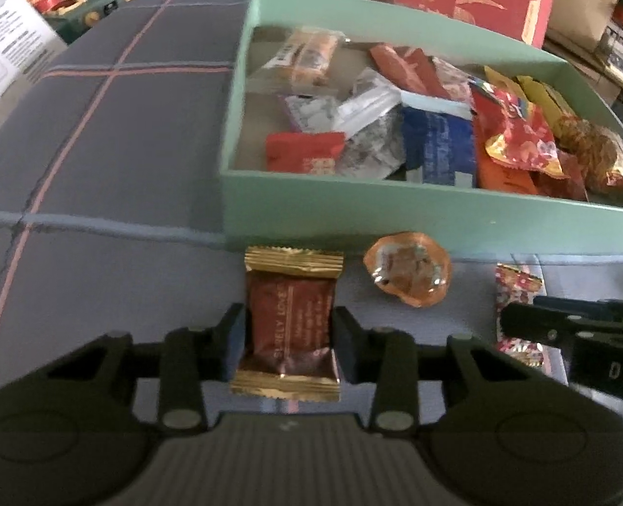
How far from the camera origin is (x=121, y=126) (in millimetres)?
226

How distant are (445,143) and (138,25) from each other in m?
0.352

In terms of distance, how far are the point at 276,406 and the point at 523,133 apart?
237 millimetres

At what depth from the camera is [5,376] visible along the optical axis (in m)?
0.127

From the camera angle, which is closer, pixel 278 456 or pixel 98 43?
pixel 278 456

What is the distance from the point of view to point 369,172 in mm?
219

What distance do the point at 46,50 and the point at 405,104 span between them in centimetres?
47.8

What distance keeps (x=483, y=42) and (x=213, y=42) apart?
0.938 ft

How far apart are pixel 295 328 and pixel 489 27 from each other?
25.62 inches

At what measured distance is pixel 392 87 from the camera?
22.6cm

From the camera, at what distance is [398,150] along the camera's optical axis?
222mm

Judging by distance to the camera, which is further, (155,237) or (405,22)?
(405,22)

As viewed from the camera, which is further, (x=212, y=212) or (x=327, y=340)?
(x=212, y=212)

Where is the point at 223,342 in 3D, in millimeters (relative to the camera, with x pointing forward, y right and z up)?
(102, -26, -26)

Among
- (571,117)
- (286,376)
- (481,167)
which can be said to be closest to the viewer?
(286,376)

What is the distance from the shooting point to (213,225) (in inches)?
7.66

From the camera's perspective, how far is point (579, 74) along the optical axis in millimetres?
304

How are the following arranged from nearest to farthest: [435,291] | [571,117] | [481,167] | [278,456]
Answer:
[278,456] → [435,291] → [481,167] → [571,117]

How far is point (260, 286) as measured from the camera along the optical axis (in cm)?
15.3

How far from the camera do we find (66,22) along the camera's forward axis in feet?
1.327

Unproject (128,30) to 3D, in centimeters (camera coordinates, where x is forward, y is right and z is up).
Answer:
(30.6, -20.0, 24.3)

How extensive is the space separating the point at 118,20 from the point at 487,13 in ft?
1.960

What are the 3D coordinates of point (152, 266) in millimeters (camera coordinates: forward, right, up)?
(176, -83, -8)
